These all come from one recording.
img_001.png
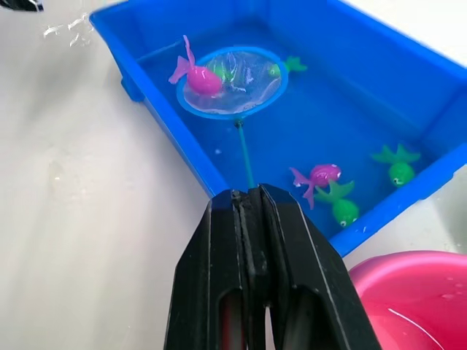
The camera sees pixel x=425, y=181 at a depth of 15.6 cm.
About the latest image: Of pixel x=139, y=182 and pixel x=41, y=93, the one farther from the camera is pixel x=41, y=93.
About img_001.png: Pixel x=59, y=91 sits 31.0 cm from the camera.
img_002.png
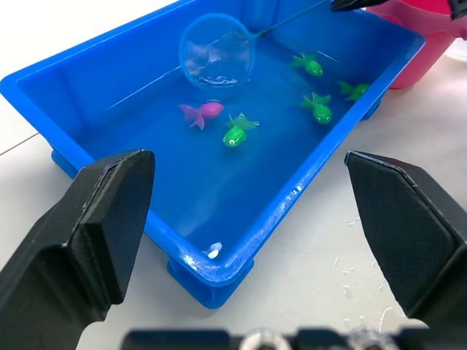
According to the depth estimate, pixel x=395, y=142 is 29.8 cm from the camera.
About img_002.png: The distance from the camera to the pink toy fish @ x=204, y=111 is 25.9 cm.
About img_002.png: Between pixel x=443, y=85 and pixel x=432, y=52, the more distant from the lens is pixel x=443, y=85.
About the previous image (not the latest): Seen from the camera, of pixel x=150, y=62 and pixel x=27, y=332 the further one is pixel x=150, y=62.
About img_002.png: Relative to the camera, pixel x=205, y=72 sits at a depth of 27.6 cm.
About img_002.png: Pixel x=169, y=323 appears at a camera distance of 18.0 cm.
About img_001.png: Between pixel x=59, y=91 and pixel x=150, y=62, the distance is 10.3 cm.
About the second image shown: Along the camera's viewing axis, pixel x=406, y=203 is 6.8 cm out.
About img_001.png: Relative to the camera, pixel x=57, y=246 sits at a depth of 21.5 cm.
